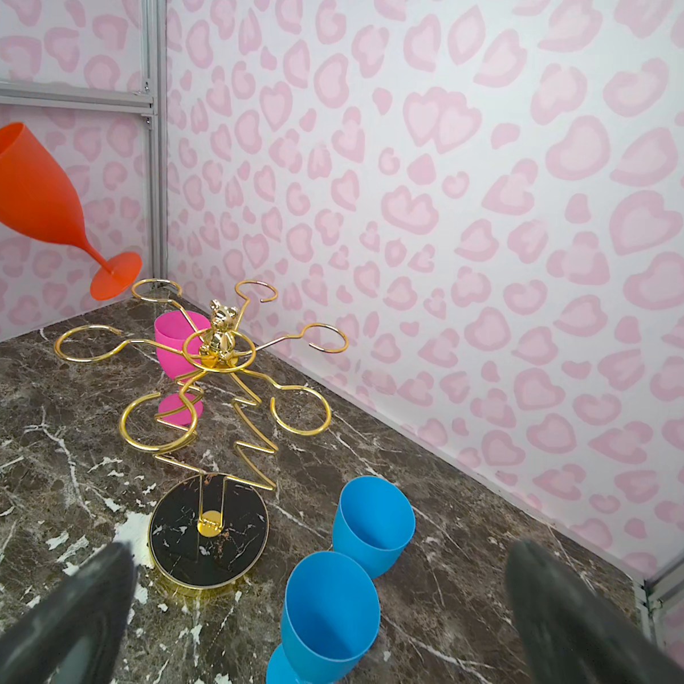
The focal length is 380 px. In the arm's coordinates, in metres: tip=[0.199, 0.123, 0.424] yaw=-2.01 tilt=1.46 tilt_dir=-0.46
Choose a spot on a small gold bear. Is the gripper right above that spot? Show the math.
Small gold bear: at (219, 333)
Where the gripper would land: below the image
Gap right in the image: about -0.073 m
Gap up in the image: about 0.244 m
Image right, in the arm's axes = (cos(yaw), sin(yaw)) = (cos(-2.01), sin(-2.01)) = (-0.425, -0.905)
Image up, in the arm's axes = (-sin(yaw), cos(yaw)) = (0.905, -0.425)
Move = gap right * image right + gap up * image up = -0.073 * (-0.425, -0.905) + 0.244 * (0.905, -0.425) = (0.252, -0.038) m
Goal = tip + move = (0.199, 0.123) + (0.252, -0.038) = (0.451, 0.085) m
Length of the move = sqrt(0.252^2 + (-0.038)^2) = 0.255 m
Lined up (within 0.02 m)? 0.255 >= 0.02, so no
